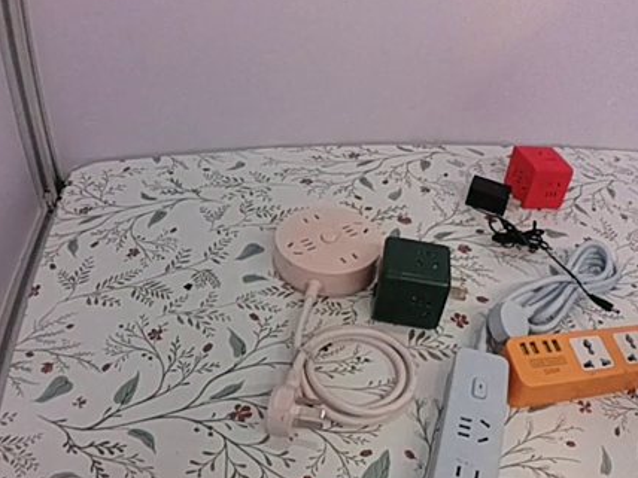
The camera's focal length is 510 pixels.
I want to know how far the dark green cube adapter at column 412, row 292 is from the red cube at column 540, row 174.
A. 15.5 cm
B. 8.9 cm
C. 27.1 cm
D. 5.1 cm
C
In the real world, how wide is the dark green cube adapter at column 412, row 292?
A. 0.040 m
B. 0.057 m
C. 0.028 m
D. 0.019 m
B
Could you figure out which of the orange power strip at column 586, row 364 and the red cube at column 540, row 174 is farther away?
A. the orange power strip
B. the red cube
B
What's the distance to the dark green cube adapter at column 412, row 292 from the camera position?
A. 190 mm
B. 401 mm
B
